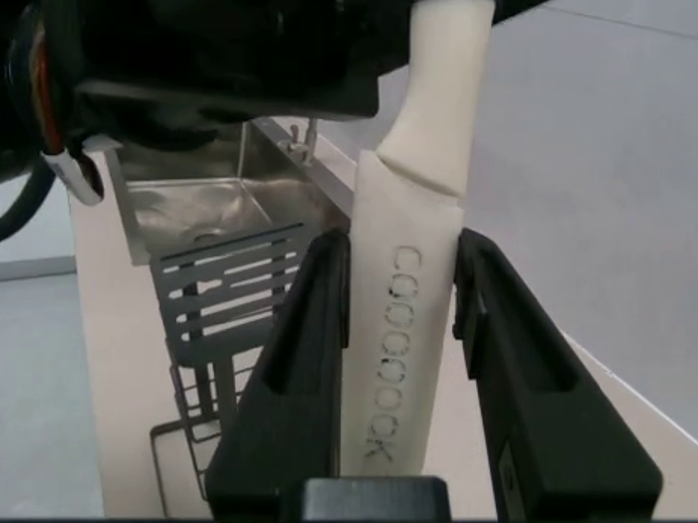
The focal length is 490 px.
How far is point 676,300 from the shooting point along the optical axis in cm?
55.7

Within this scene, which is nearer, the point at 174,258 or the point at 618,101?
the point at 174,258

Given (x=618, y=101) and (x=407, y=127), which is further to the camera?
(x=618, y=101)

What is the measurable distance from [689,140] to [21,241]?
5.741 feet

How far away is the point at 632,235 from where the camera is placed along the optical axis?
598mm

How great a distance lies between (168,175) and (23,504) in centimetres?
79.6

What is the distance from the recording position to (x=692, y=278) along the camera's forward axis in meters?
0.54

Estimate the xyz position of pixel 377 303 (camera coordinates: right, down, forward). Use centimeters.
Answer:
(0.7, 1.0, 12.2)

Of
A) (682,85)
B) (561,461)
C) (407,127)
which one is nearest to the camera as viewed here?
(561,461)

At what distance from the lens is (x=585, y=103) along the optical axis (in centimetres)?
63.6

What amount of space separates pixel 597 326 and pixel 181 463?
1.767ft

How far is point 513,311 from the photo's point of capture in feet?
0.33

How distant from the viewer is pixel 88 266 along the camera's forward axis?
0.65 meters

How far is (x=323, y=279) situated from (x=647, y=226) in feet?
1.97

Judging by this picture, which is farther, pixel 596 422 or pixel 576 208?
pixel 576 208

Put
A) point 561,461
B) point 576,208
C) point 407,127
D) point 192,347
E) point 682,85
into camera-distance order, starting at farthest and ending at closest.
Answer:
point 576,208
point 682,85
point 192,347
point 407,127
point 561,461

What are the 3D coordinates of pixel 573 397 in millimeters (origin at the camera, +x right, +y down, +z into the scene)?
(35, 21, 76)

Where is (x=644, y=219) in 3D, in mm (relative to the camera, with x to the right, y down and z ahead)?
(358, -51, 581)

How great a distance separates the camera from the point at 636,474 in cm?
6.4

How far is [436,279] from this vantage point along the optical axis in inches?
4.73

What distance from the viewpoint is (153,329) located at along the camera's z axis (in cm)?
57.0

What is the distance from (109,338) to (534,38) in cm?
68.9

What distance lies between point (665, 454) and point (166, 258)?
0.50m
